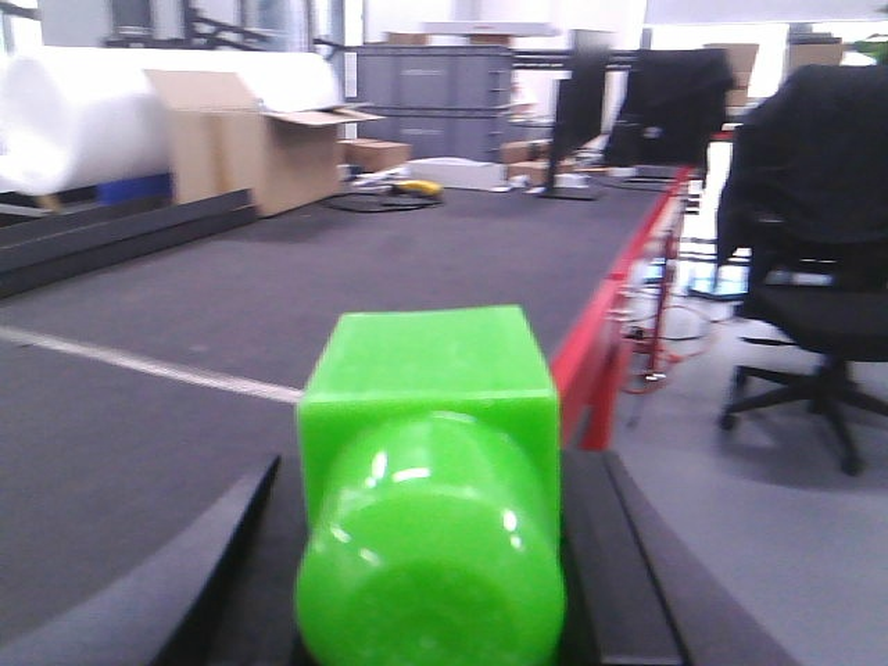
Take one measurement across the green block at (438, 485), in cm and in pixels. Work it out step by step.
Actual size ≈ 3.5 cm
Edge pixels: (304, 485), (559, 485)
Apparent size = 559 - 304 = 255 px
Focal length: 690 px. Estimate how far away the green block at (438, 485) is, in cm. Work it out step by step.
Depth = focal length × actual size / apparent size = 690 × 3.5 / 255 = 9.5 cm
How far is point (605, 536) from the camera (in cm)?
9.5
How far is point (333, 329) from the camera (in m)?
1.008
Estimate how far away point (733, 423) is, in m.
2.215
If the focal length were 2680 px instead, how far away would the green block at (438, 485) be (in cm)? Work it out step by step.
Depth = focal length × actual size / apparent size = 2680 × 3.5 / 255 = 36.8 cm
